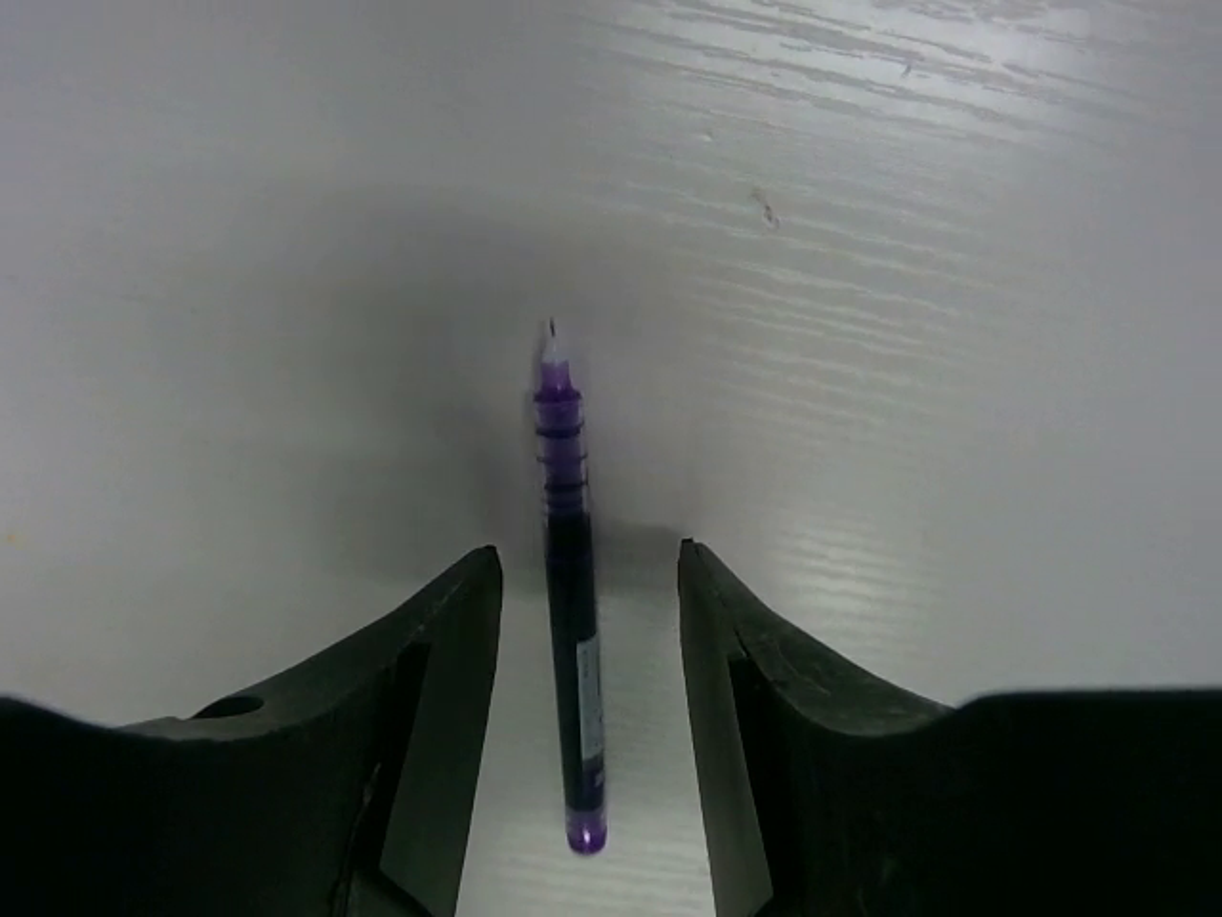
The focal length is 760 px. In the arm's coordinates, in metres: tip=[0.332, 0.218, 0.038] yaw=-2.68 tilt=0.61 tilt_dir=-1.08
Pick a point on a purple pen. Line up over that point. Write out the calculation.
Purple pen: at (558, 402)
Spot straight below the gripper: (589, 550)
Gap right in the image ≈ -0.005 m
Gap up in the image ≈ 0.031 m
Image right, in the arm's axes = (cos(yaw), sin(yaw)) = (cos(-2.68), sin(-2.68)) = (-0.895, -0.445)
Image up, in the arm's axes = (-sin(yaw), cos(yaw)) = (0.445, -0.895)
Move = gap right × image right + gap up × image up = -0.005 × (-0.895, -0.445) + 0.031 × (0.445, -0.895) = (0.018, -0.026) m
Goal = tip + move = (0.332, 0.218) + (0.018, -0.026) = (0.350, 0.192) m
Length of the move = √(0.018² + (-0.026)²) = 0.032 m
Lined up before the move (within 0.02 m)? 0.032 ≥ 0.02, so no
